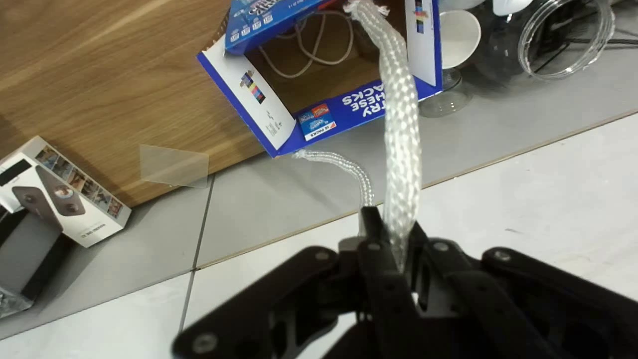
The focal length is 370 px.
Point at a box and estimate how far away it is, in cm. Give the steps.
Location: (47, 186)
Endpoints: (42, 218), (81, 170)
Size in pixels = √((81 - 42)² + (218 - 170)²) = 62 px
Real size ≈ 12.5 cm
Depth = focal length · real size / size in pixels = 370 · 12.5 / 62 = 74.6 cm
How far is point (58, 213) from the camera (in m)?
0.738
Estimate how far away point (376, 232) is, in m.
0.141
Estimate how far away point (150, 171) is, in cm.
76.6
